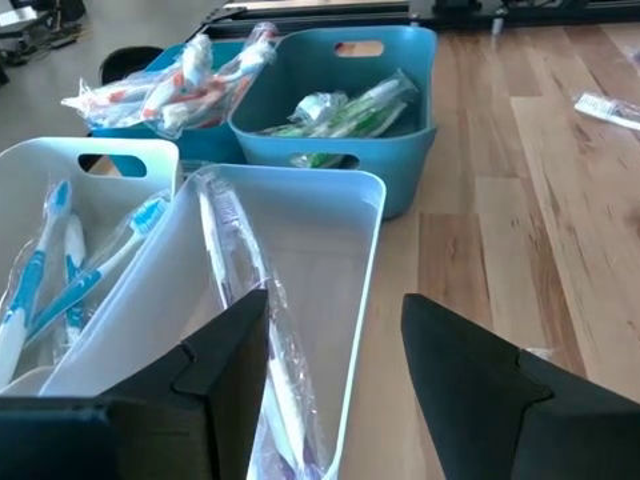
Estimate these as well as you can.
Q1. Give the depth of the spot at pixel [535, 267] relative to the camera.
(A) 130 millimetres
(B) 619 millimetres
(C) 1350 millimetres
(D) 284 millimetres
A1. D

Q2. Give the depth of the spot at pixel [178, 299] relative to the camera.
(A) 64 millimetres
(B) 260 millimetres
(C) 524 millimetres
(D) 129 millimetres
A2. B

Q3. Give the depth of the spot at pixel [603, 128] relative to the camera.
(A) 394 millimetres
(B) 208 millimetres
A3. A

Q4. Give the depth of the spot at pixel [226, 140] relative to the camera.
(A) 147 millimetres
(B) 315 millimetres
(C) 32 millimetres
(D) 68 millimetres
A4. B

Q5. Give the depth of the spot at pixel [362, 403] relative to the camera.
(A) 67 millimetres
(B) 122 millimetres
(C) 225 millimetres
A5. C

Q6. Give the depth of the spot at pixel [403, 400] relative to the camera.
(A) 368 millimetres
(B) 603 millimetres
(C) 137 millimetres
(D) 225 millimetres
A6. D

